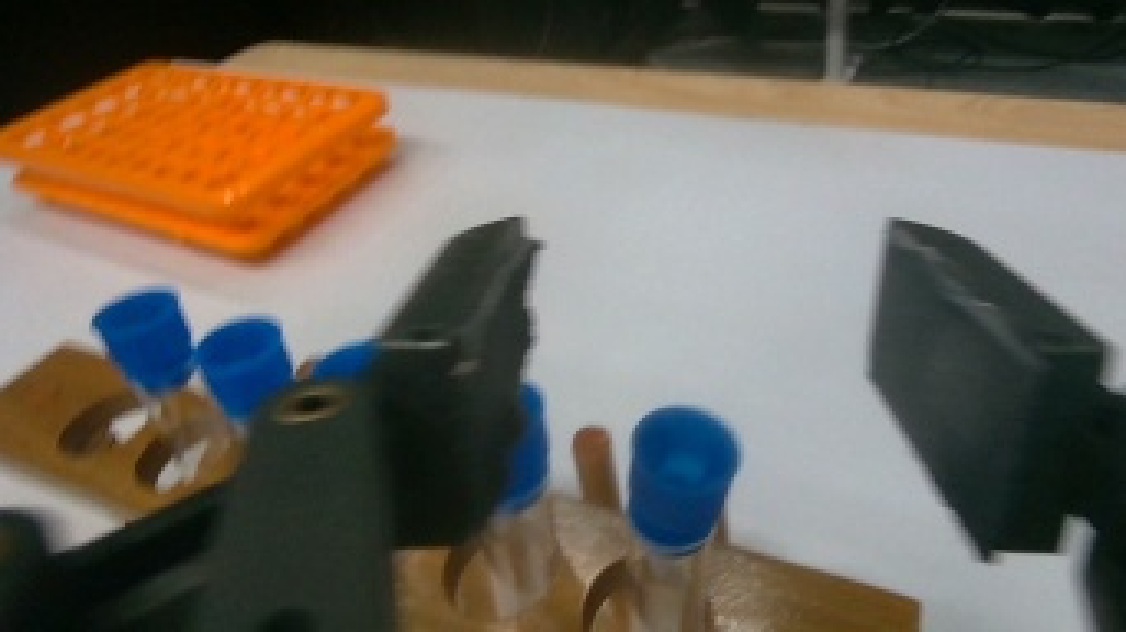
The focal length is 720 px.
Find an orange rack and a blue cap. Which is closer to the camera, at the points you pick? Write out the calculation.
Orange rack: pixel (212, 156), depth ≈ 38.9 cm
Blue cap: pixel (139, 324), depth ≈ 15.5 cm
Comparison: 15.5 < 38.9
Closer: blue cap
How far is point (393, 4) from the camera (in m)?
1.630
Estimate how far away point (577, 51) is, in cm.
172.6
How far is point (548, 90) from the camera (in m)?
0.559
